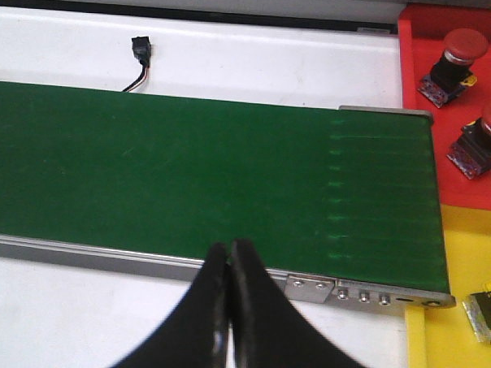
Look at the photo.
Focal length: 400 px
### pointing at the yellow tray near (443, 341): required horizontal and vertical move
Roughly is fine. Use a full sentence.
Aligning the claw with the yellow tray near (443, 341) in the tool frame takes 16 cm to the right and 17 cm down.

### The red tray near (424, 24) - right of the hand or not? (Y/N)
Y

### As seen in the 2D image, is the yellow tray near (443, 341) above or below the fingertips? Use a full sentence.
In the 2D image, the yellow tray near (443, 341) is below the fingertips.

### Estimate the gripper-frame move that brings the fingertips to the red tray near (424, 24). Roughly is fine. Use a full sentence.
Measured from the fingertips in gripper coordinates, the red tray near (424, 24) lies 22 cm to the right, 6 cm up and 39 cm forward.

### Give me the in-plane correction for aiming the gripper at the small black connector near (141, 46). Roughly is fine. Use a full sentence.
Getting the TCP in line with the small black connector near (141, 46) takes 11 cm to the left and 3 cm up.

